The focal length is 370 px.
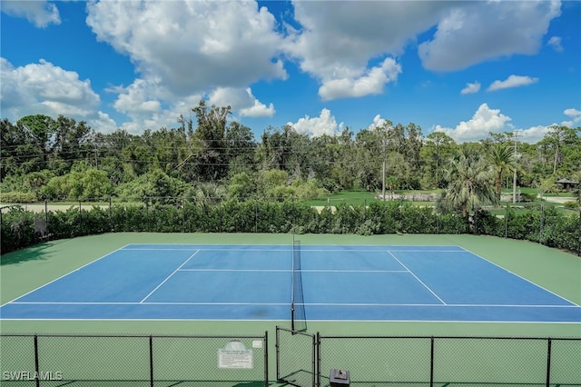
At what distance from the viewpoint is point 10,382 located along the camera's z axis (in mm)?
7785

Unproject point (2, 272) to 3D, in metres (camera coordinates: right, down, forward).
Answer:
(-12.28, 3.38, 15.82)

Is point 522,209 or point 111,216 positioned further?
point 522,209

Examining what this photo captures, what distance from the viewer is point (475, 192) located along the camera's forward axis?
77.2 feet

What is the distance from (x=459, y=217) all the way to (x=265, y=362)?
70.0ft

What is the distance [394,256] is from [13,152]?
224ft

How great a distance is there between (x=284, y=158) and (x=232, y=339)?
53181 millimetres

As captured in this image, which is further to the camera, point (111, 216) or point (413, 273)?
point (111, 216)

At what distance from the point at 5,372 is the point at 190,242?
1460cm

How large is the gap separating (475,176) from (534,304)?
12.2 meters

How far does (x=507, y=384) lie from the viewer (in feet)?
25.3

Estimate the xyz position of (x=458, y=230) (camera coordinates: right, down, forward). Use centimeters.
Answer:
(1125, 246, 2480)

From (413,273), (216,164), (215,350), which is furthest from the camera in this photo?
(216,164)

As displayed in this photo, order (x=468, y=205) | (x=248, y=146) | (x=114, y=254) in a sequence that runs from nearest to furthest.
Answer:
(x=114, y=254), (x=468, y=205), (x=248, y=146)

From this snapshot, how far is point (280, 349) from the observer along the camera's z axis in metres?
9.23

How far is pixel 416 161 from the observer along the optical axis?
7356 centimetres

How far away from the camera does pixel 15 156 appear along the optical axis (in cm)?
6169

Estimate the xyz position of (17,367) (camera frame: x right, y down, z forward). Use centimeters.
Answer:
(-612, 390, 834)

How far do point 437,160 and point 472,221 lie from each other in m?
51.1

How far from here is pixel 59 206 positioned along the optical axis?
1692 inches

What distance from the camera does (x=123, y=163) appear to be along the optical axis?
208 ft

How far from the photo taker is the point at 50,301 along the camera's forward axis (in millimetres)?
12789

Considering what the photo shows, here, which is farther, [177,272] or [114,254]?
[114,254]
